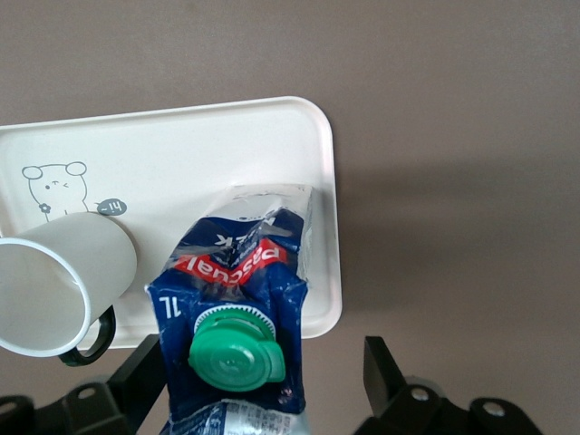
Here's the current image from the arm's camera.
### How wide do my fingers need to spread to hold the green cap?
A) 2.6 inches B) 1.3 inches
B)

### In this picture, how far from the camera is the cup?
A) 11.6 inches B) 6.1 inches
A)

